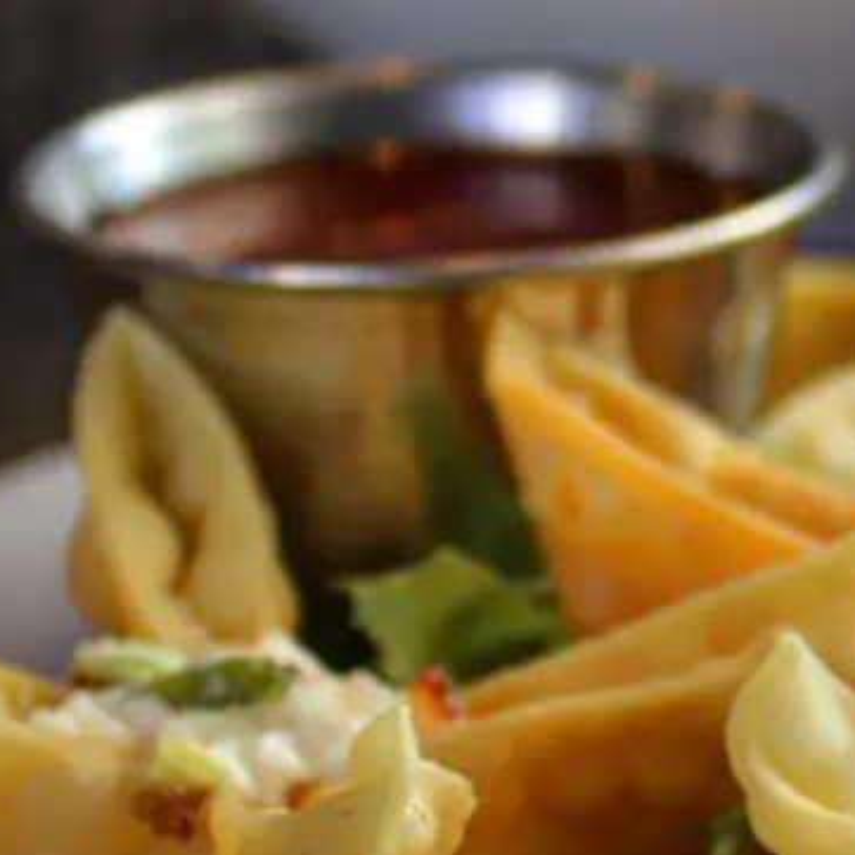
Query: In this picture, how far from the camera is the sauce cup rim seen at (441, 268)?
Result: Roughly 30.3 centimeters
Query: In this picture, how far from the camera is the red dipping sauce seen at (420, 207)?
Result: Roughly 33.3 centimeters
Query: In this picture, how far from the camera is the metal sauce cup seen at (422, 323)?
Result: Roughly 30.5 centimeters
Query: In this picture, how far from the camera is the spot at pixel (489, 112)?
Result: Roughly 34.7 centimeters
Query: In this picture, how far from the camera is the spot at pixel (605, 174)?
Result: Roughly 33.9 centimeters
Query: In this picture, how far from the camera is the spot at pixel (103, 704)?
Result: Roughly 26.3 centimeters
